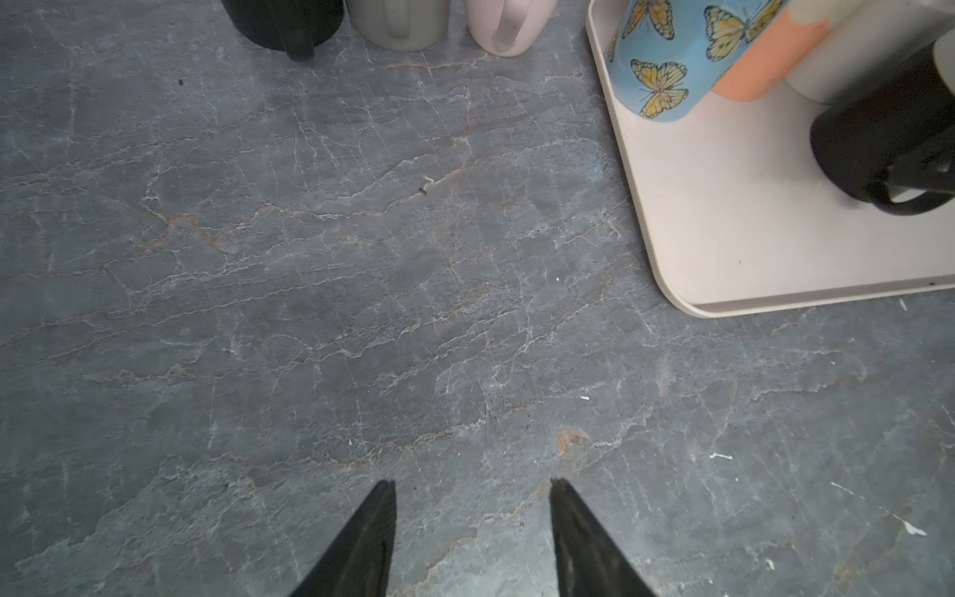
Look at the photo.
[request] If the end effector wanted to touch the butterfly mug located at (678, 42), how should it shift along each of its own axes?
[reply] right by 134 mm / up by 132 mm / forward by 198 mm
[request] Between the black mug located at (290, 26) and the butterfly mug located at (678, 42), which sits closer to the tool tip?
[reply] black mug
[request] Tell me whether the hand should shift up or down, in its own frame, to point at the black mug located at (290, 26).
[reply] up
